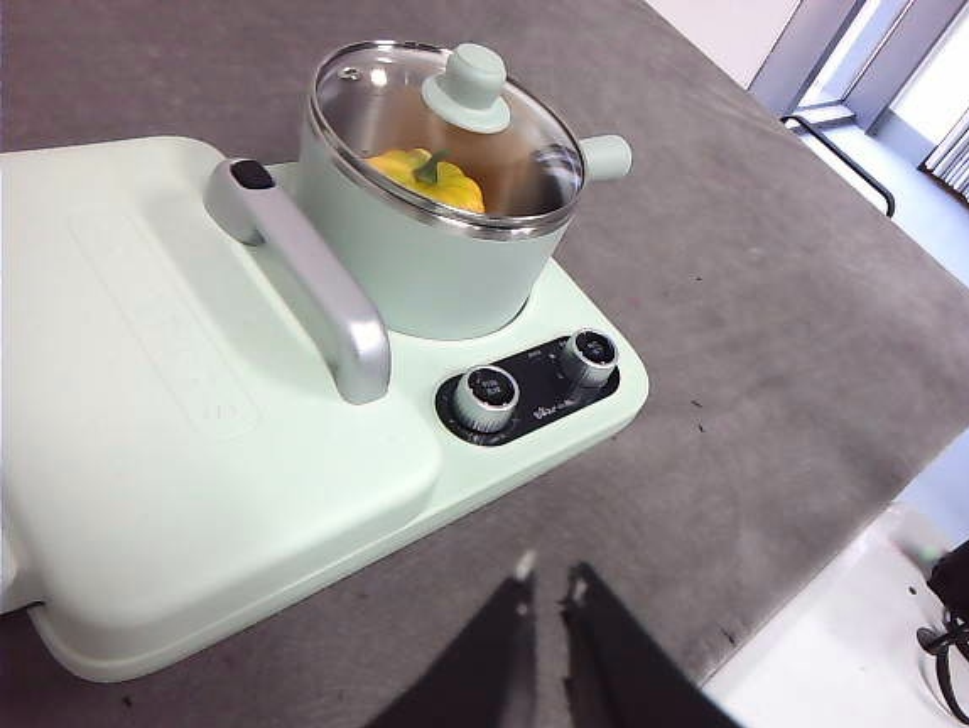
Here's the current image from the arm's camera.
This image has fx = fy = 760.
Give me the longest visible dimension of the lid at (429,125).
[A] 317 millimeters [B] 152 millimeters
[B]
